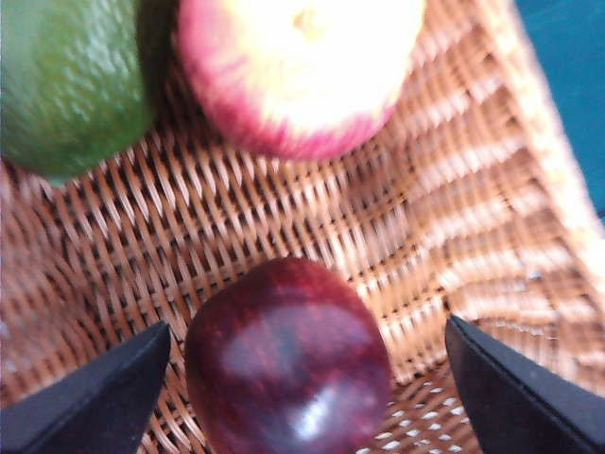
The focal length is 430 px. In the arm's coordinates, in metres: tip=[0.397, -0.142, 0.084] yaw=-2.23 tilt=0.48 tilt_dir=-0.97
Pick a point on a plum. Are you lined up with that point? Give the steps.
Plum: at (289, 358)
Going straight down, the gripper lands at: (313, 330)
Offset right in the image ~ -0.008 m
Offset up in the image ~ -0.005 m
Image right, in the arm's axes = (cos(yaw), sin(yaw)) = (cos(-2.23), sin(-2.23)) = (-0.612, -0.790)
Image up, in the arm's axes = (-sin(yaw), cos(yaw)) = (0.790, -0.612)
Move = offset right * image right + offset up * image up = -0.008 * (-0.612, -0.790) + (-0.005) * (0.790, -0.612) = (0.001, 0.009) m
Target = tip + move = (0.397, -0.142) + (0.001, 0.009) = (0.398, -0.133) m
Length of the move = sqrt(0.001**2 + 0.009**2) = 0.009 m
Lined up (within 0.02 m)? 0.009 < 0.02, so yes
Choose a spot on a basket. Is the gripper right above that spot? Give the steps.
Basket: at (473, 237)
Going straight down, the gripper lands at: (313, 330)
Offset right in the image ~ 0.066 m
Offset up in the image ~ 0.029 m
Image right, in the arm's axes = (cos(yaw), sin(yaw)) = (cos(-2.23), sin(-2.23)) = (-0.612, -0.790)
Image up, in the arm's axes = (-sin(yaw), cos(yaw)) = (0.790, -0.612)
Move = offset right * image right + offset up * image up = 0.066 * (-0.612, -0.790) + 0.029 * (0.790, -0.612) = (-0.017, -0.070) m
Target = tip + move = (0.397, -0.142) + (-0.017, -0.070) = (0.380, -0.212) m
Length of the move = sqrt((-0.017)**2 + (-0.070)**2) = 0.072 m
Lined up (within 0.02 m)? 0.072 >= 0.02, so no
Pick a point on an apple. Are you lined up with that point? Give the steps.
Apple: at (299, 72)
Going straight down, the gripper lands at: (313, 330)
Offset right in the image ~ -0.006 m
Offset up in the image ~ 0.068 m
Image right, in the arm's axes = (cos(yaw), sin(yaw)) = (cos(-2.23), sin(-2.23)) = (-0.612, -0.790)
Image up, in the arm's axes = (-sin(yaw), cos(yaw)) = (0.790, -0.612)
Move = offset right * image right + offset up * image up = -0.006 * (-0.612, -0.790) + 0.068 * (0.790, -0.612) = (0.057, -0.037) m
Target = tip + move = (0.397, -0.142) + (0.057, -0.037) = (0.454, -0.179) m
Length of the move = sqrt(0.057**2 + (-0.037)**2) = 0.068 m
Lined up (within 0.02 m)? 0.068 >= 0.02, so no
